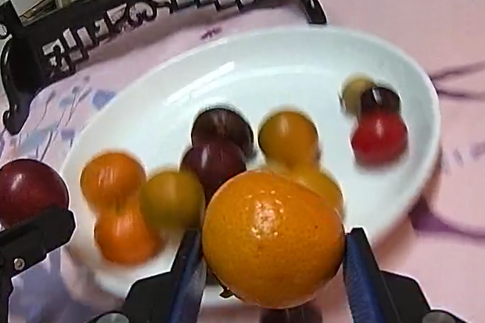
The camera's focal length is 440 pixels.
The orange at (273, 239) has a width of 0.039 metres.
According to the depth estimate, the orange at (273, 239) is 0.106 metres from the camera.
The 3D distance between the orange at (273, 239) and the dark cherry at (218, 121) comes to 0.166 metres.
